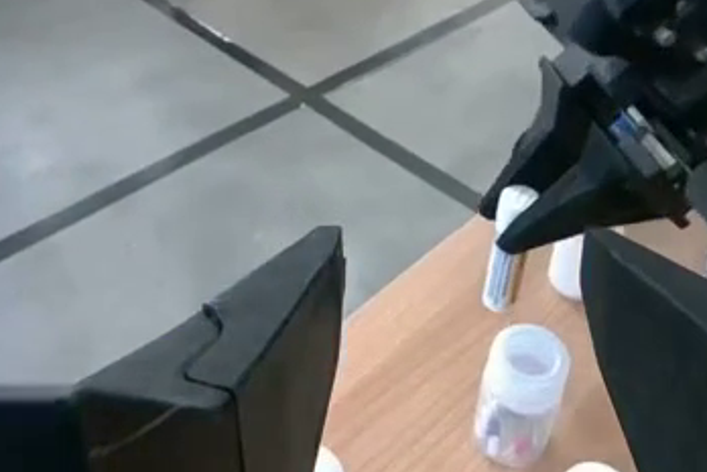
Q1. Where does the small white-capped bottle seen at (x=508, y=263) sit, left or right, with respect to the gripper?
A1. right

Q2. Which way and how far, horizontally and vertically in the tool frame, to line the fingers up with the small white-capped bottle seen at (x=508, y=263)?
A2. 3.3 cm right, 10.4 cm down

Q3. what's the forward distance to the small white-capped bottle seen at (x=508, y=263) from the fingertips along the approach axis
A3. 17.9 cm

